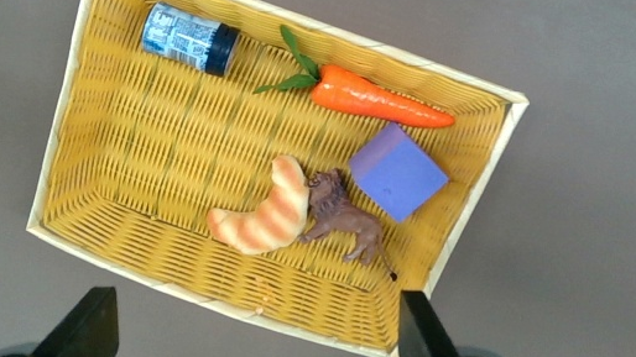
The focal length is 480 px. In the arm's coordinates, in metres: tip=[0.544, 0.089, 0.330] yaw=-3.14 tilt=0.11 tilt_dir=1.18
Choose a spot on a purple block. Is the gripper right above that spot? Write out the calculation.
Purple block: pixel (392, 168)
Going straight down, the gripper lands at: (294, 116)
Error right in the image ~ 0.089 m
Error up in the image ~ -0.036 m
Image right, in the arm's axes = (cos(yaw), sin(yaw)) = (cos(-3.14), sin(-3.14)) = (-1.000, -0.002)
Image up, in the arm's axes = (-sin(yaw), cos(yaw)) = (0.002, -1.000)
Move = error right * image right + error up * image up = 0.089 * (-1.000, -0.002) + (-0.036) * (0.002, -1.000) = (-0.089, 0.036) m
New position = tip + move = (0.544, 0.089) + (-0.089, 0.036) = (0.455, 0.125) m
Distance to move = sqrt((-0.089)**2 + 0.036**2) = 0.096 m
Lined up (within 0.02 m)? 0.096 >= 0.02, so no
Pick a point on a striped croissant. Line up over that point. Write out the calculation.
Striped croissant: pixel (269, 229)
Going straight down, the gripper lands at: (294, 116)
Error right in the image ~ -0.025 m
Error up in the image ~ -0.108 m
Image right, in the arm's axes = (cos(yaw), sin(yaw)) = (cos(-3.14), sin(-3.14)) = (-1.000, -0.002)
Image up, in the arm's axes = (-sin(yaw), cos(yaw)) = (0.002, -1.000)
Move = error right * image right + error up * image up = -0.025 * (-1.000, -0.002) + (-0.108) * (0.002, -1.000) = (0.025, 0.108) m
New position = tip + move = (0.544, 0.089) + (0.025, 0.108) = (0.569, 0.197) m
Distance to move = sqrt(0.025**2 + 0.108**2) = 0.111 m
Lined up already (within 0.02 m)? 0.111 >= 0.02, so no
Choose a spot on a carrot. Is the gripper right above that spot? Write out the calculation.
Carrot: pixel (339, 90)
Going straight down, the gripper lands at: (294, 116)
Error right in the image ~ 0.043 m
Error up in the image ~ 0.030 m
Image right, in the arm's axes = (cos(yaw), sin(yaw)) = (cos(-3.14), sin(-3.14)) = (-1.000, -0.002)
Image up, in the arm's axes = (-sin(yaw), cos(yaw)) = (0.002, -1.000)
Move = error right * image right + error up * image up = 0.043 * (-1.000, -0.002) + 0.030 * (0.002, -1.000) = (-0.043, -0.030) m
New position = tip + move = (0.544, 0.089) + (-0.043, -0.030) = (0.501, 0.059) m
Distance to move = sqrt((-0.043)**2 + (-0.030)**2) = 0.052 m
Lined up (within 0.02 m)? 0.052 >= 0.02, so no
